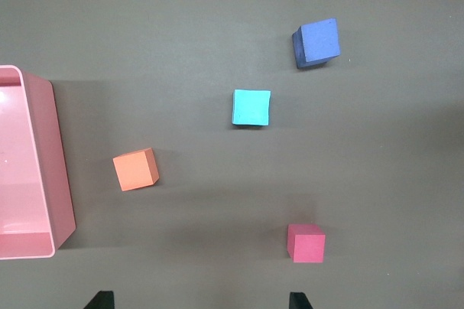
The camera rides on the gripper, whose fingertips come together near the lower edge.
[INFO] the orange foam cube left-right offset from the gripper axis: Left 5.6 inches
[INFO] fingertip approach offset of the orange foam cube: 14.8 inches
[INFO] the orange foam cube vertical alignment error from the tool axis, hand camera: Up 2.2 inches
